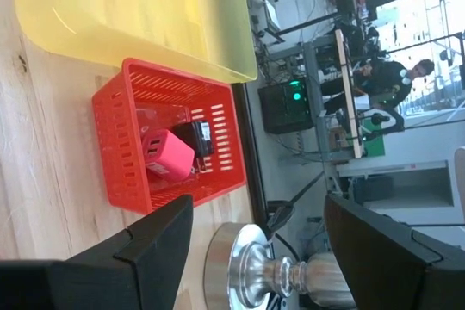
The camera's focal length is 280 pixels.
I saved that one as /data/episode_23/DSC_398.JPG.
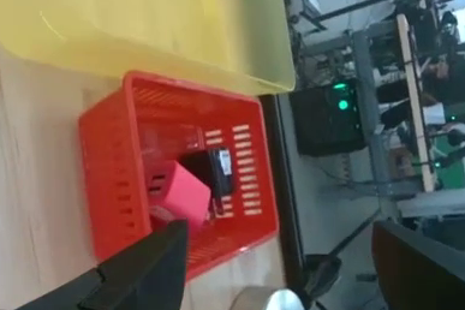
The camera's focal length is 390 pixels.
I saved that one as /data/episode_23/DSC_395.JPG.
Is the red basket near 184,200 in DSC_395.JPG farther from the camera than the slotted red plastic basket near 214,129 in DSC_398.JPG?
No
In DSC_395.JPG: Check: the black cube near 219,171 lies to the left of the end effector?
Yes
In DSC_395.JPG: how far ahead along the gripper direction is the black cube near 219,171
183 millimetres
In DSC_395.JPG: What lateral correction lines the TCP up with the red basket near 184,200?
Left 51 millimetres
